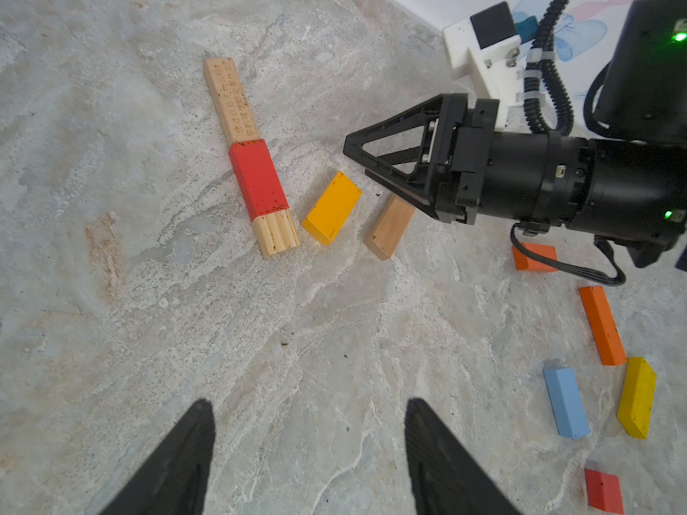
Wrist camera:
[request] How much space is there between your fingertips and the yellow block at (323, 222)?
A. 18.8cm B. 39.2cm
[reply] A. 18.8cm
[request] Along the gripper's pointing direction, would the red block at (254, 166) lie beyond a 48cm advance?
A. No B. Yes
[reply] A. No
[request] pointing at the red block at (254, 166): required horizontal and vertical move
A. right by 4.6cm / up by 0.6cm B. left by 4.6cm / up by 0.6cm
[reply] B. left by 4.6cm / up by 0.6cm
